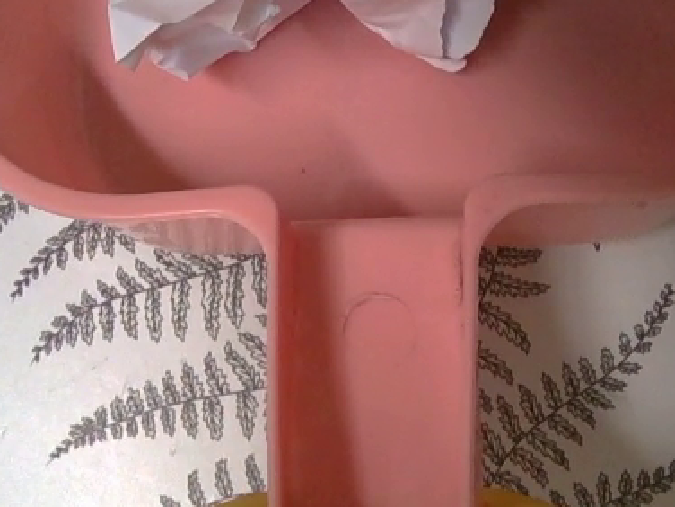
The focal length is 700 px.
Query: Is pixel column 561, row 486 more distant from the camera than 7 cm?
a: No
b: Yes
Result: b
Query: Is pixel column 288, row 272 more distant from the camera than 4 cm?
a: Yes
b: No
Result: a
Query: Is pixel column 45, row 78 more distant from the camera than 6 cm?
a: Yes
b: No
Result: a
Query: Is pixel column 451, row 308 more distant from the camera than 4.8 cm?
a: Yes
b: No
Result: a
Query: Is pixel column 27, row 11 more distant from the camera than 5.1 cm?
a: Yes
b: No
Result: a
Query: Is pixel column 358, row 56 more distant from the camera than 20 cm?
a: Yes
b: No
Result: b
